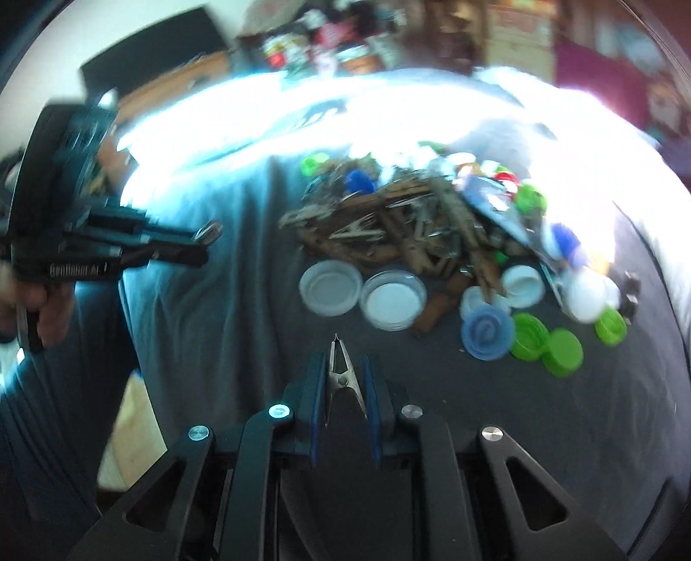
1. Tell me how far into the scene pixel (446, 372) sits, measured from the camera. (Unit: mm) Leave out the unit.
137
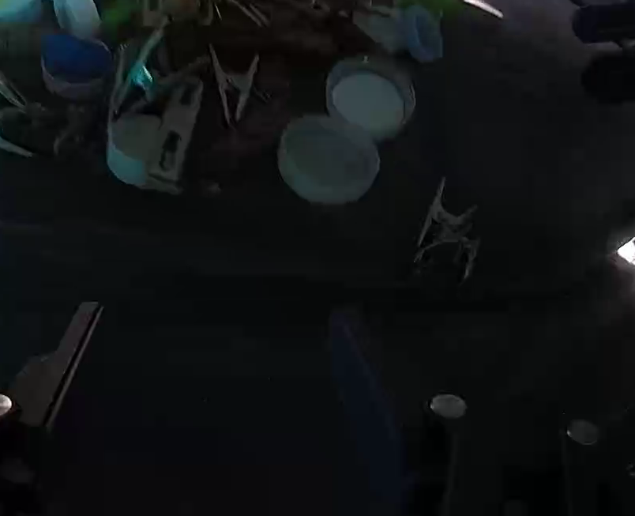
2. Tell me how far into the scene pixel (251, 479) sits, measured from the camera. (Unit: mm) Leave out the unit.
127
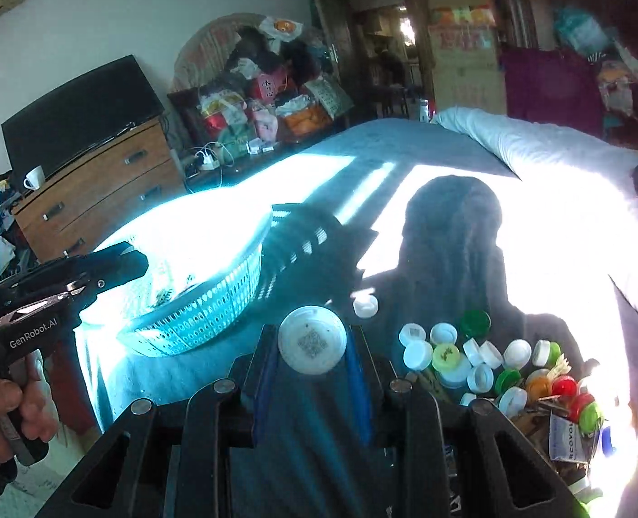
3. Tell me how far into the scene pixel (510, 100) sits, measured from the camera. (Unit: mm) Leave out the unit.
1004
